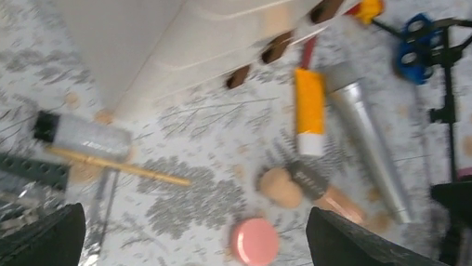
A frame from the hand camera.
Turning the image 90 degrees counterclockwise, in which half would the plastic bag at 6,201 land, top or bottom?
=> Bottom.
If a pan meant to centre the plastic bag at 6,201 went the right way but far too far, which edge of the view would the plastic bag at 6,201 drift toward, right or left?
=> Right.
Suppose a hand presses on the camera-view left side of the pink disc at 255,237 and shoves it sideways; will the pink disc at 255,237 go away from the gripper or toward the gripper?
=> Away from the gripper.
